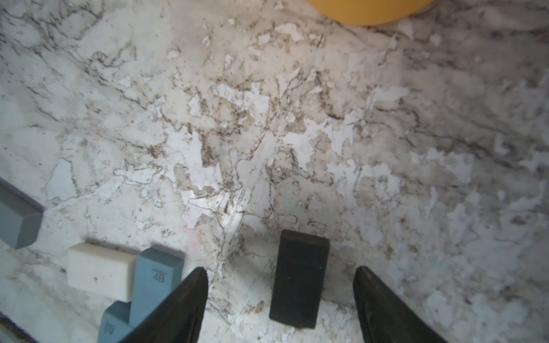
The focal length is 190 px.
What's the distance to the black eraser @ (299, 274) from the camera position?
1. 0.10 m
2. 0.22 m
3. 0.14 m
Answer:
1. 0.10 m
How long is the black eraser @ (299, 274), measured along its longest visible side?
1. 0.18 m
2. 0.09 m
3. 0.05 m
4. 0.02 m
Answer:
3. 0.05 m
Determine whether the black eraser @ (299, 274) is narrower than 0.05 m.
1. No
2. Yes
Answer:
2. Yes
